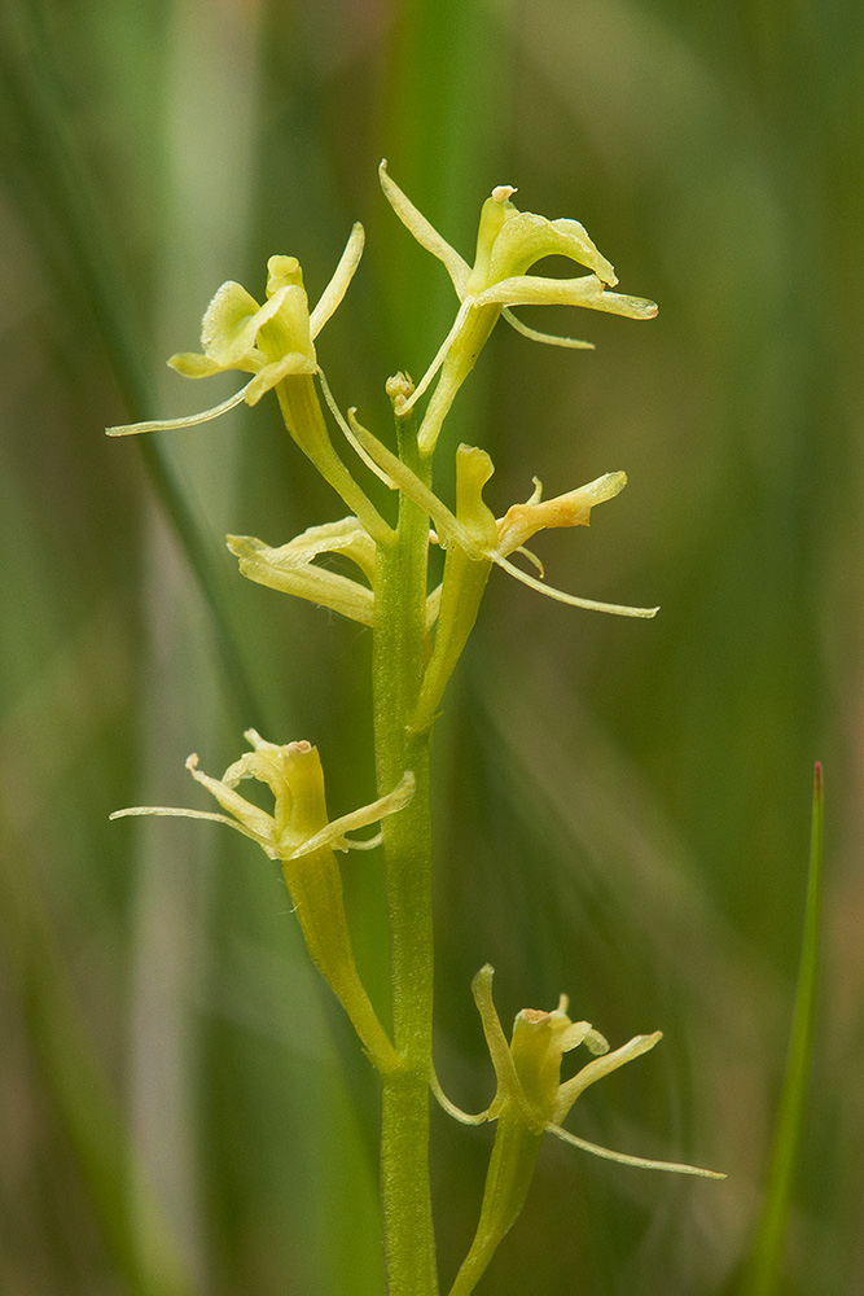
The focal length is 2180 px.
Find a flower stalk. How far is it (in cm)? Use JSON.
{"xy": [404, 881], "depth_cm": 7.4}
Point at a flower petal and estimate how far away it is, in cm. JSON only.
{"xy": [565, 296], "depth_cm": 7.5}
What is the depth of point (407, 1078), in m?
0.074
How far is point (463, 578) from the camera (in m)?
0.075
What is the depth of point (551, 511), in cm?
7.5
